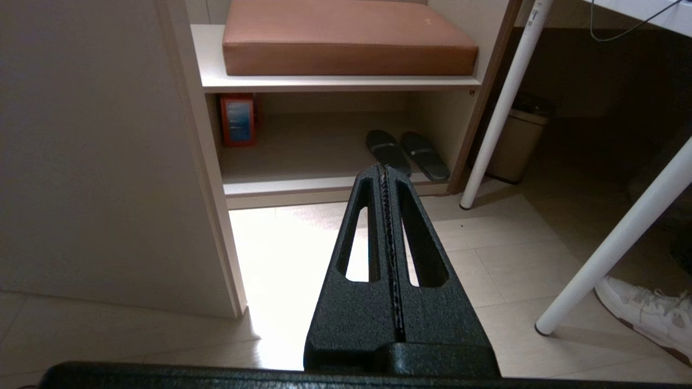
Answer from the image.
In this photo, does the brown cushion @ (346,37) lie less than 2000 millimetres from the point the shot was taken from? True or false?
True

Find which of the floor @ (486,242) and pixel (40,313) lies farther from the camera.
The more distant is the floor @ (486,242).

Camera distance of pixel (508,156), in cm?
I'd say 130.5 centimetres.

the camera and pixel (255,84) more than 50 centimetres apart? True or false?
True

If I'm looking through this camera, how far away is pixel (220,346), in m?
Looks like 0.826 metres.

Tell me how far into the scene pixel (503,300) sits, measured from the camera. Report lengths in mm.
Maybe 960 millimetres.

